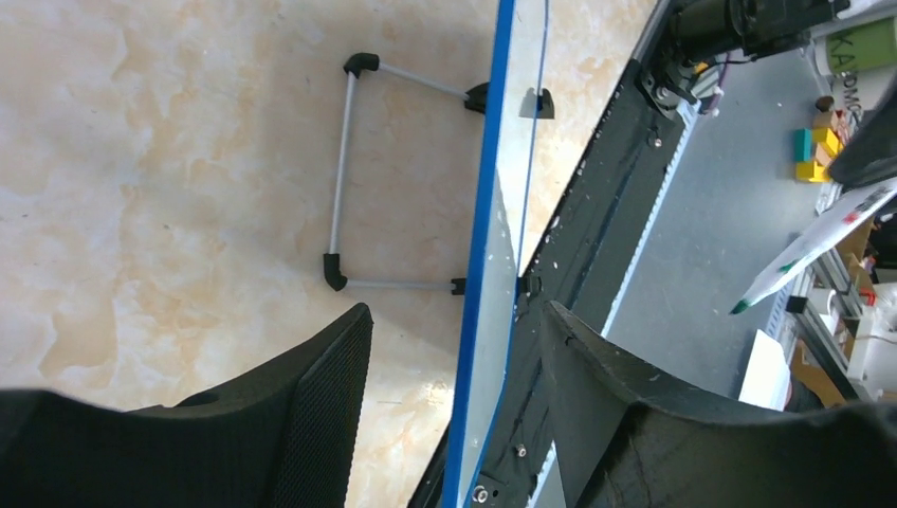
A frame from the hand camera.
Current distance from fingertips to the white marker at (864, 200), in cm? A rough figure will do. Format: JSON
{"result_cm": 14}

